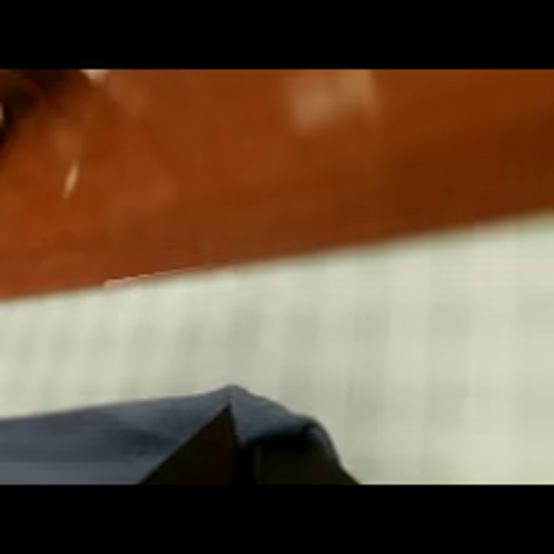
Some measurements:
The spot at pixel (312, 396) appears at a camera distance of 60.3 centimeters.
